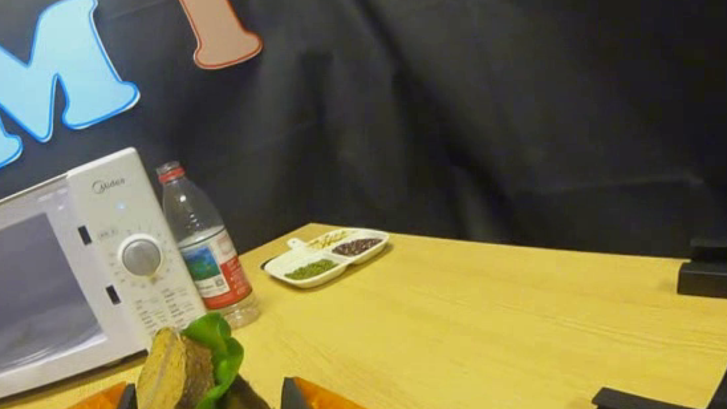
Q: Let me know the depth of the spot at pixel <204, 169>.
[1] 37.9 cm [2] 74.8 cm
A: 2
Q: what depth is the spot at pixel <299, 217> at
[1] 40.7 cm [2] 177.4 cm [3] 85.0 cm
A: 3
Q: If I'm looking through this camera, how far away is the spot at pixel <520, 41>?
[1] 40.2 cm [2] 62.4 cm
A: 2
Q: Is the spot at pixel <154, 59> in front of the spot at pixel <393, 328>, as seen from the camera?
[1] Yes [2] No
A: 2
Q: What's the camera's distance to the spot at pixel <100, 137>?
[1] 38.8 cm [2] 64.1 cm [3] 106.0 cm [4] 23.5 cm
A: 2
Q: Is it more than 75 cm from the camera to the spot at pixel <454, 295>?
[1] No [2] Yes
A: 1
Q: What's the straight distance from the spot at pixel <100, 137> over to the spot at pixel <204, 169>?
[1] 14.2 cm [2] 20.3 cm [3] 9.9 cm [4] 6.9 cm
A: 2
